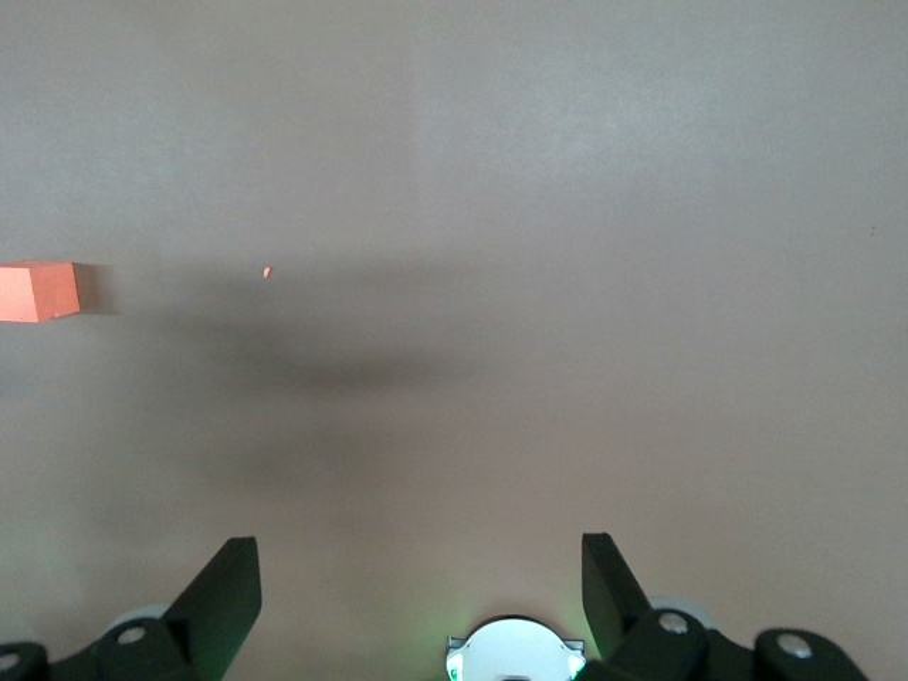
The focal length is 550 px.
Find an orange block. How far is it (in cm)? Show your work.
Pixel: (39, 291)
Endpoints: (40, 261), (40, 321)
Apparent span = 321 − 261 = 60 px
Actual span ≈ 6.6 cm
Distance from the camera = focal length × actual span ÷ apparent span = 550 × 6.6 ÷ 60 = 60.5 cm
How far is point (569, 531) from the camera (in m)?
0.69
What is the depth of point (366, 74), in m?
0.56
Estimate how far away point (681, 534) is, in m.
0.67
